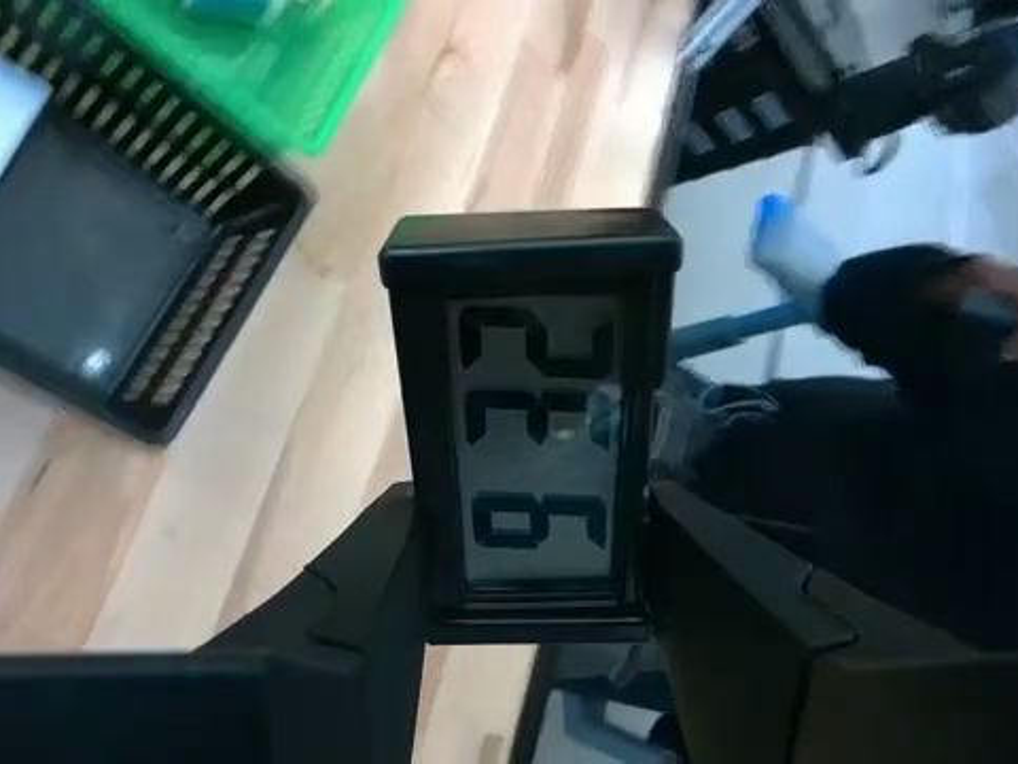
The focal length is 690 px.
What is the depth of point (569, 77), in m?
0.442
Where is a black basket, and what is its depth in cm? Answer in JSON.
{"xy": [121, 115], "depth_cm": 24.5}
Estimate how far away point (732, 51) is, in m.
0.643
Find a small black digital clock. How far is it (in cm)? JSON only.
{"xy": [527, 289], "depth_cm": 8.1}
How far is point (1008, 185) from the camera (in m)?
3.350
